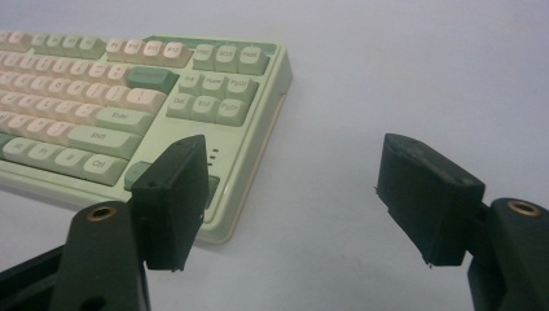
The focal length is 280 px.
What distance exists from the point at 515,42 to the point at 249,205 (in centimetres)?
25.7

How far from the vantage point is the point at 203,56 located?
8.23 inches

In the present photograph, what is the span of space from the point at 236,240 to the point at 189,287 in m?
0.036

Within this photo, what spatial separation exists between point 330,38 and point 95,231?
0.260 metres

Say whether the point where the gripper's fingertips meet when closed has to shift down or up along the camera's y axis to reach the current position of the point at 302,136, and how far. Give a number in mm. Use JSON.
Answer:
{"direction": "up", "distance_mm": 20}

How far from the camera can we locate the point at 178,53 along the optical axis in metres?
0.215

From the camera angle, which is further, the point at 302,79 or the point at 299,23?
the point at 299,23

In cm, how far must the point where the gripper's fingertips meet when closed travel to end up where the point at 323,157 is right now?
8.6

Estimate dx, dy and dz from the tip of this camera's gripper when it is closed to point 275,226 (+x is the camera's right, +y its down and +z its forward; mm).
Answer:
(-8, 36, 59)

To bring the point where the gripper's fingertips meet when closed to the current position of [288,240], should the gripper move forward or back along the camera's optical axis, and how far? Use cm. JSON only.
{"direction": "forward", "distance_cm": 5.3}

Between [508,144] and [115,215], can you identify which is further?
[508,144]

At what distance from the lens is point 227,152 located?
0.173 m

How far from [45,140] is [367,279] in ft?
0.751

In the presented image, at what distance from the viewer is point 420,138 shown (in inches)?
7.62

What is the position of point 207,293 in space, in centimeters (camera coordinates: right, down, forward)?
(-3.6, 7.6, 15.4)

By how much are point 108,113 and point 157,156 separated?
5.5 cm

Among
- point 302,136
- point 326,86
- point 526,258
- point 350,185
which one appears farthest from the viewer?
point 326,86

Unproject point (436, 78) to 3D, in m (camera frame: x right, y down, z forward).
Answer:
(0.129, -0.061, 0.222)

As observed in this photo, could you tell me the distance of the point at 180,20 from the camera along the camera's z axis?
320 millimetres

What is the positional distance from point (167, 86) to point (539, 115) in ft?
0.855

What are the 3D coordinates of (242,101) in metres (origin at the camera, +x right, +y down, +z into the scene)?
(-0.021, -0.036, 0.189)

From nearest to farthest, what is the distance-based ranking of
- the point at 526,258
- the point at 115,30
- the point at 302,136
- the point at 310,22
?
the point at 526,258
the point at 302,136
the point at 310,22
the point at 115,30

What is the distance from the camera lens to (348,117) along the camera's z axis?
8.32 inches

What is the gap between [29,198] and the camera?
20.1 cm

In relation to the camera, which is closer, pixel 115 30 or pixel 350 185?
pixel 350 185

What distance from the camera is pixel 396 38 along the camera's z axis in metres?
0.255

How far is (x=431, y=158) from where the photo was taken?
83 mm
